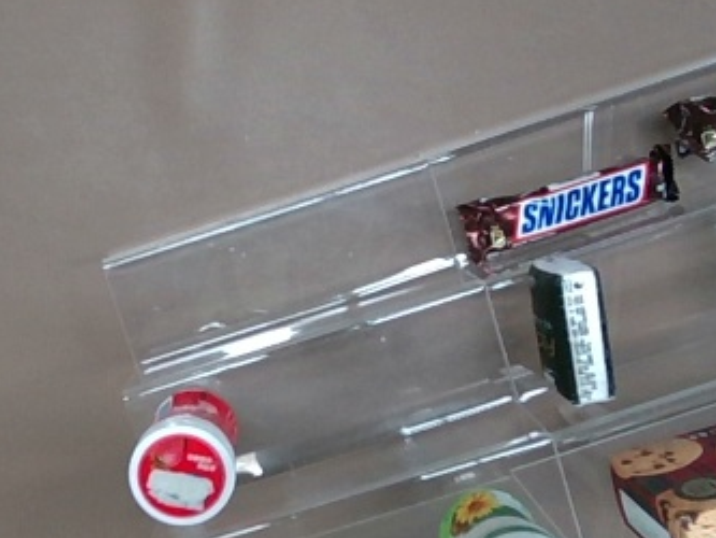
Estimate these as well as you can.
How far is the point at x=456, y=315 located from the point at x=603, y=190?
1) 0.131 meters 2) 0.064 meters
1
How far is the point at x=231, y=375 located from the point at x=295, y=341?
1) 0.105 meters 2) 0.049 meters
2
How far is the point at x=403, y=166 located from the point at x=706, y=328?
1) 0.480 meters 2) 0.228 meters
2
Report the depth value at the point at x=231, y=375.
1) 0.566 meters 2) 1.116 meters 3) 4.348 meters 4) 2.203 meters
1
